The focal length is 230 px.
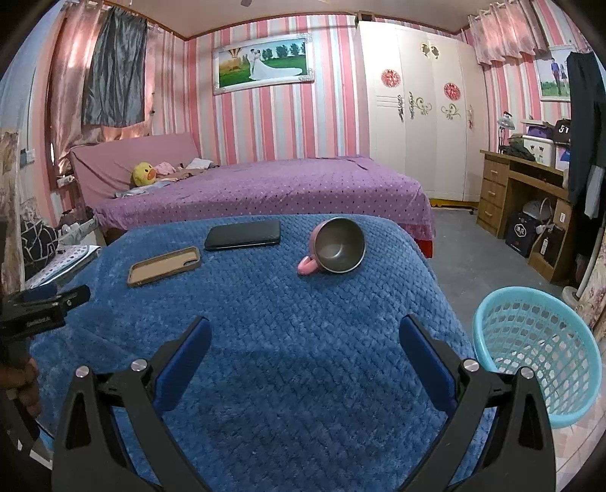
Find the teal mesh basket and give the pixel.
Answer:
(537, 352)

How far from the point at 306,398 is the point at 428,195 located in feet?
8.619

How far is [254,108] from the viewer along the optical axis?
8.339 ft

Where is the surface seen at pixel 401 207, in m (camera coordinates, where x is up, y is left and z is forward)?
(0.191, -0.449, 1.000)

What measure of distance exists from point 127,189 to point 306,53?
2.560m

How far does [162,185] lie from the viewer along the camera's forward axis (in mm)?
1671

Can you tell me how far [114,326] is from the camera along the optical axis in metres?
0.236

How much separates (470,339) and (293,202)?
0.929 m

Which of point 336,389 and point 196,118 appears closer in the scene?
point 336,389

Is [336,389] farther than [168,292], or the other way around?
[168,292]

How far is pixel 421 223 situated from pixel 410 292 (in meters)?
0.865

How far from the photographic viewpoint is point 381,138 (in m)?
2.088

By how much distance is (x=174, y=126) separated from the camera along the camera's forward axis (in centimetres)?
235.8

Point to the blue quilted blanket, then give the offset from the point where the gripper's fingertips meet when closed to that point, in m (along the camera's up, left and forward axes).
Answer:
(303, 302), offset (-0.030, 0.002, 0.154)

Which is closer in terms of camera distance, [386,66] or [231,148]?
[386,66]

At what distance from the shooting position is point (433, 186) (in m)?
2.236

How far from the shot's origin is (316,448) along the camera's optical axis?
0.418ft

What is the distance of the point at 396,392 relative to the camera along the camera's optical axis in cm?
16.0

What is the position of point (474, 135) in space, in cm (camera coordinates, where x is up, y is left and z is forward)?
(130.6, -196.4, 190.7)
